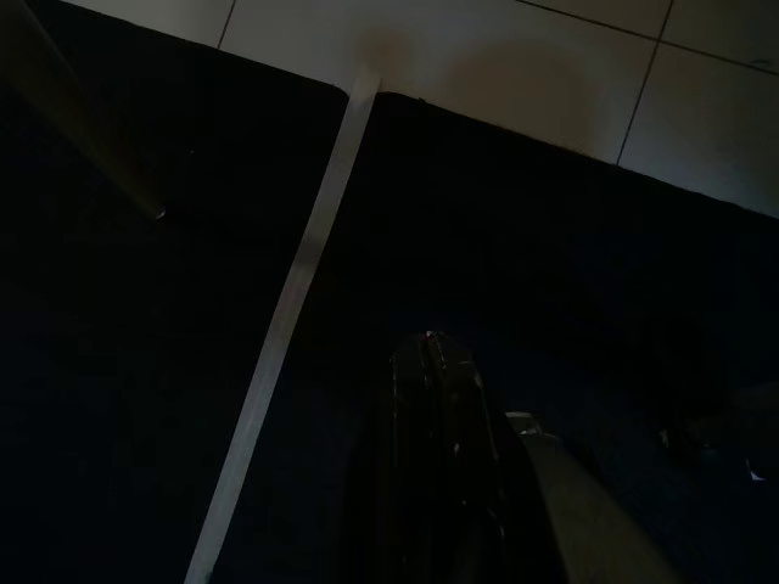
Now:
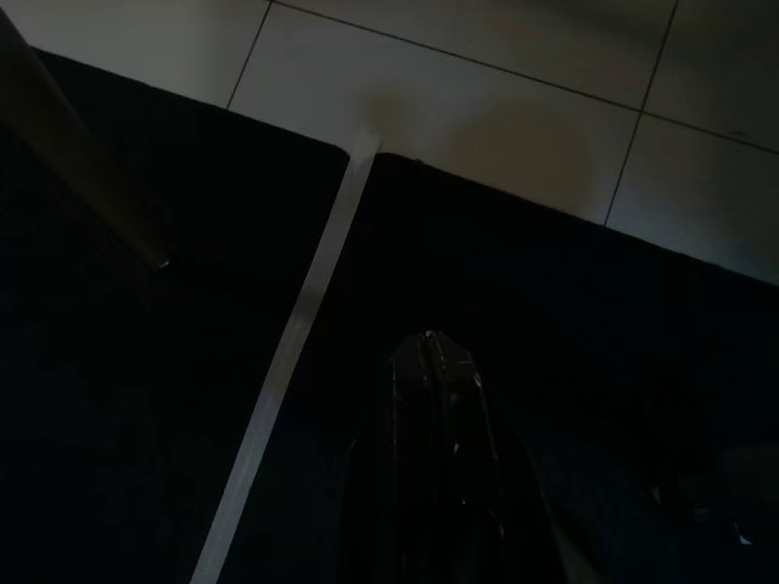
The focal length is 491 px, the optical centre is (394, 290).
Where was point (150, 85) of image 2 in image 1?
[136, 25]
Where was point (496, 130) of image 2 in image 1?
[502, 65]
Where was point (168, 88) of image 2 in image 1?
[155, 28]
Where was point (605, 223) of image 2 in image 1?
[617, 162]
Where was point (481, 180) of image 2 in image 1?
[487, 119]
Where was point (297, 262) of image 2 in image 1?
[297, 209]
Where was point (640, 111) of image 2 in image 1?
[658, 40]
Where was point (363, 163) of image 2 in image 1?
[363, 104]
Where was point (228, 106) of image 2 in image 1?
[219, 45]
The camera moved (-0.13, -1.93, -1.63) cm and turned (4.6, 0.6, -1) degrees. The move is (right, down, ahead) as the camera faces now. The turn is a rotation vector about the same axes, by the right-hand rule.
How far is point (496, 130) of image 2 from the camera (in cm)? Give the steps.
Match in image 1: (502, 65)
Lens distortion: small
Without the rotation = (502, 65) rotated by (-4.6, -0.6, 1) degrees = (497, 113)
Disparity in y = 113 - 130 = -17 px
Pixels from centre = 113 - 290 = -177 px
Depth = (focal length × move down - pixels from centre × move ahead) / disparity = (491 × (-1.93) - (-177) × (-1.63)) / (-17) = (-947.63 - 288.51) / (-17) = -1236.14 / (-17) = 72.7 cm
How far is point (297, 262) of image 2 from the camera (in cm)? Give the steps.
Match in image 1: (297, 209)
Lens distortion: small
Without the rotation = (297, 209) rotated by (-4.6, -0.6, 1) degrees = (294, 247)
Disparity in y = 247 - 262 = -15 px
Pixels from centre = 247 - 290 = -43 px
Depth = (focal length × move down - pixels from centre × move ahead) / disparity = (491 × (-1.93) - (-43) × (-1.63)) / (-15) = (-947.63 - 70.09) / (-15) = -1017.72 / (-15) = 67.8 cm
